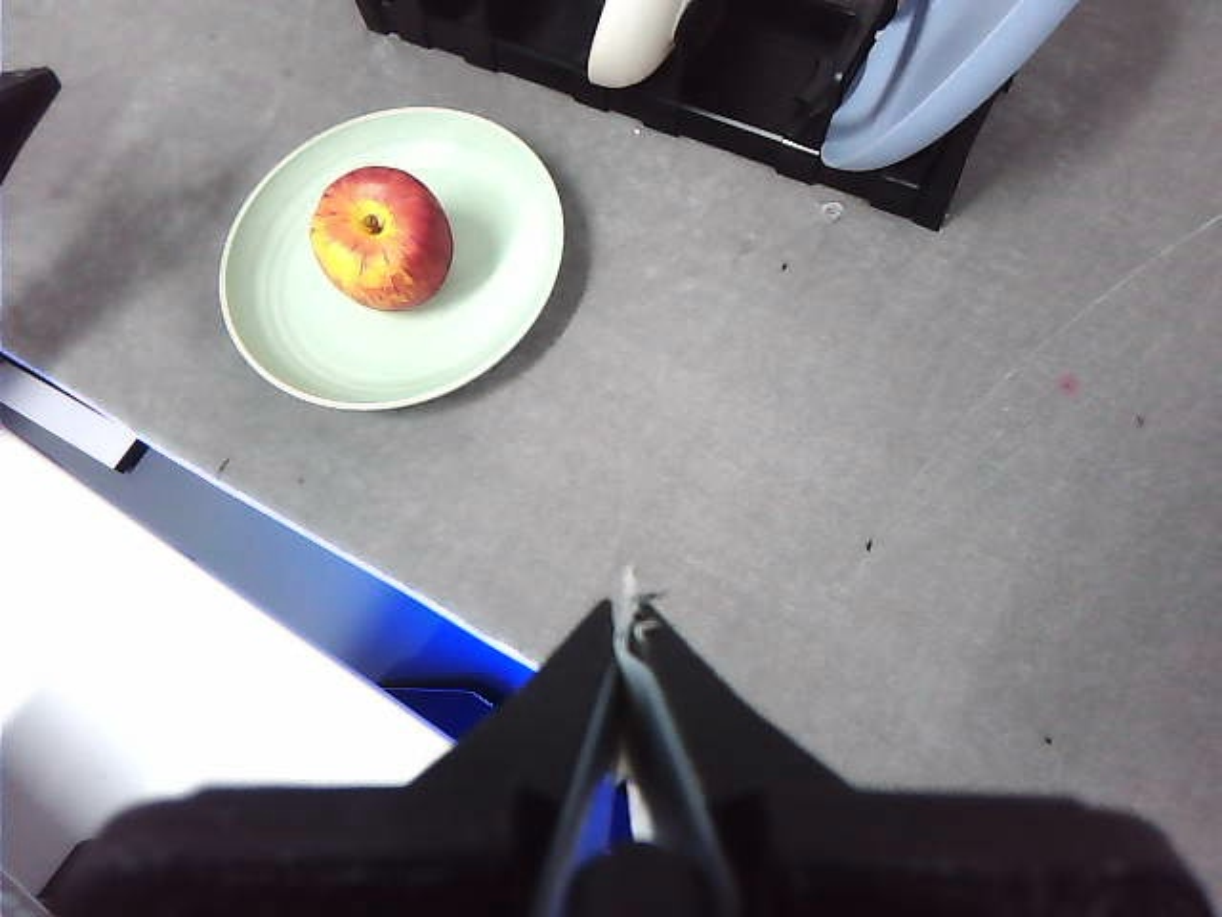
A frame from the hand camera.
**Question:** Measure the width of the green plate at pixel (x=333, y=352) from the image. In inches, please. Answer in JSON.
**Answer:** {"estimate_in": 7.6}

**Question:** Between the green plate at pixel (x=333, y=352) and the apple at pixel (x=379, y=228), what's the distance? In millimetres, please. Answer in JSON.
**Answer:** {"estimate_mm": 79}

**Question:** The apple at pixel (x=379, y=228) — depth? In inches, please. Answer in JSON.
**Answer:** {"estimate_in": 17.8}

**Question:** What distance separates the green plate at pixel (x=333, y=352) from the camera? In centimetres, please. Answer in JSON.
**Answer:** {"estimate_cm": 48.7}

